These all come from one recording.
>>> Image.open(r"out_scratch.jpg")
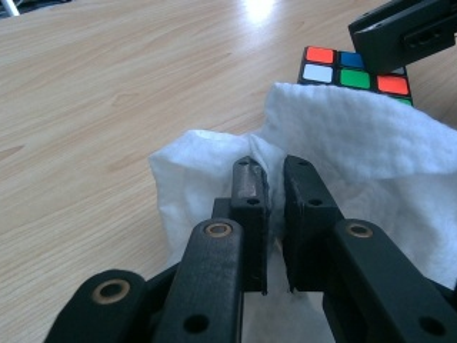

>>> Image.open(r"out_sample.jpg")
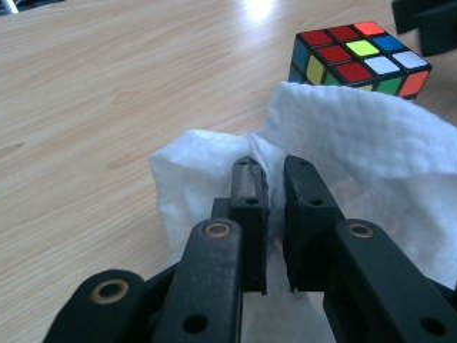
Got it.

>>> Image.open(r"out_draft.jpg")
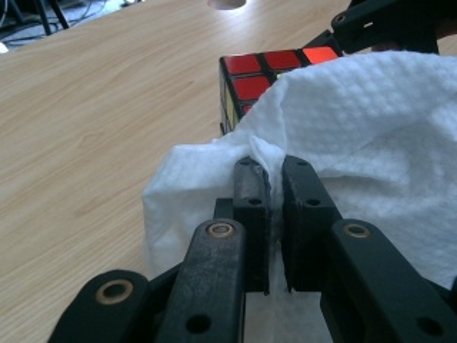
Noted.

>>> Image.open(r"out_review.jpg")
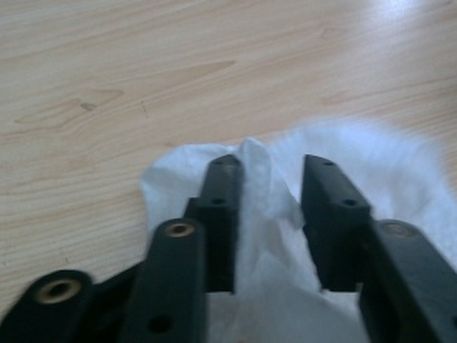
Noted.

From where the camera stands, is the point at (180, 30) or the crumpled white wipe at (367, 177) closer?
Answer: the crumpled white wipe at (367, 177)
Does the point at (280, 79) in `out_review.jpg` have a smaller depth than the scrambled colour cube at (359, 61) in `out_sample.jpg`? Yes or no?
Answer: no
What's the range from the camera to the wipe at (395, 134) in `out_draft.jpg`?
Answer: 9.5 cm
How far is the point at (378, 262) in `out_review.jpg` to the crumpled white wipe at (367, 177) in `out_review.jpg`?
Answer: 8.6 cm
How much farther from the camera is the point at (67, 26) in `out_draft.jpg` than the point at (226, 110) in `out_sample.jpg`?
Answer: 75.6 cm
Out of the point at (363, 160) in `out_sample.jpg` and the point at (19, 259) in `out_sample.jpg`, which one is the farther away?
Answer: the point at (19, 259) in `out_sample.jpg`
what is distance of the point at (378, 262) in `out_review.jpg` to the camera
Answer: 6.3 cm
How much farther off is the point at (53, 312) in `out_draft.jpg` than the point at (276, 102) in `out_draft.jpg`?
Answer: 6.7 cm
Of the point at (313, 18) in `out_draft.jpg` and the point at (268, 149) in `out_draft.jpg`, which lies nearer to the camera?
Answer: the point at (268, 149) in `out_draft.jpg`
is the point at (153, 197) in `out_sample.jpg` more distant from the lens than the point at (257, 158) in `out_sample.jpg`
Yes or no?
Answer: yes
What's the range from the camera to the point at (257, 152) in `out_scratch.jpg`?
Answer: 11.7 cm
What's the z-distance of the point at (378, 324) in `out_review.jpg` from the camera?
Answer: 6.3 cm
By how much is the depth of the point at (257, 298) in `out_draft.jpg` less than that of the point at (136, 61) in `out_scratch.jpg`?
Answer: 17.8 cm
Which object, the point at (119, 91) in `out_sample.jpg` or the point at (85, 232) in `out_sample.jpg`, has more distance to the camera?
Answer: the point at (119, 91) in `out_sample.jpg`
